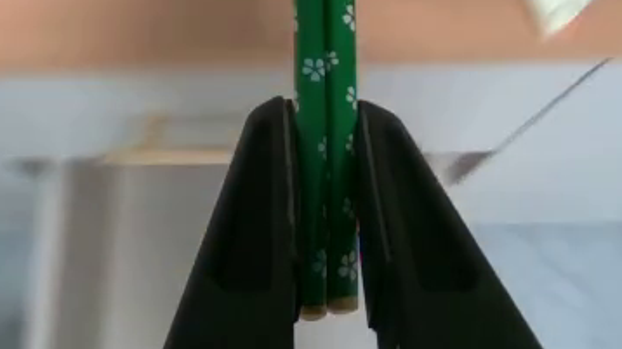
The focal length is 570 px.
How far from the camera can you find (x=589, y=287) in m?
0.995

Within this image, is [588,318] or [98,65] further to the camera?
[588,318]

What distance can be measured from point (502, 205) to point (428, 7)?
1.529 ft

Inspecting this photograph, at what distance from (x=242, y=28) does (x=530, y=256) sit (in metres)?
0.875

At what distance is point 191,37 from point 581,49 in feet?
0.572

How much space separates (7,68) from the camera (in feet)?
0.781

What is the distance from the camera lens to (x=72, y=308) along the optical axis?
49.9 centimetres

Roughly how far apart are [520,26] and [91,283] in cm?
44.2

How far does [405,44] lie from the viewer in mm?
252

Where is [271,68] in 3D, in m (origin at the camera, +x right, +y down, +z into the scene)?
(-0.017, -0.047, 0.248)

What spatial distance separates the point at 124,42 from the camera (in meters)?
0.244

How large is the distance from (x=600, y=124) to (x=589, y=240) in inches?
28.58

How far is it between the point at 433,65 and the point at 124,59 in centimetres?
13.6

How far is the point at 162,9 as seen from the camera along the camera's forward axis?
0.250 metres

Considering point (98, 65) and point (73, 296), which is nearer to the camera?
point (98, 65)

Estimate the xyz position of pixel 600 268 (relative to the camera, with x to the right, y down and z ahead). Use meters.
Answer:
(0.489, 0.156, 1.002)

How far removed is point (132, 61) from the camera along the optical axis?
242 mm

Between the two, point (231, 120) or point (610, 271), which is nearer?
point (231, 120)

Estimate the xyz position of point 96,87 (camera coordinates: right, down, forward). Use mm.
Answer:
(-100, -41, 257)

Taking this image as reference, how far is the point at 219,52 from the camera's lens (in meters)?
0.246

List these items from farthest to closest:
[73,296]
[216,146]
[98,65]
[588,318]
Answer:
1. [588,318]
2. [73,296]
3. [216,146]
4. [98,65]

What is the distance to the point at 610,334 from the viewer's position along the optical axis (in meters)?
0.981

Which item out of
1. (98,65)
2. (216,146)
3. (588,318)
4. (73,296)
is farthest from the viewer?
(588,318)
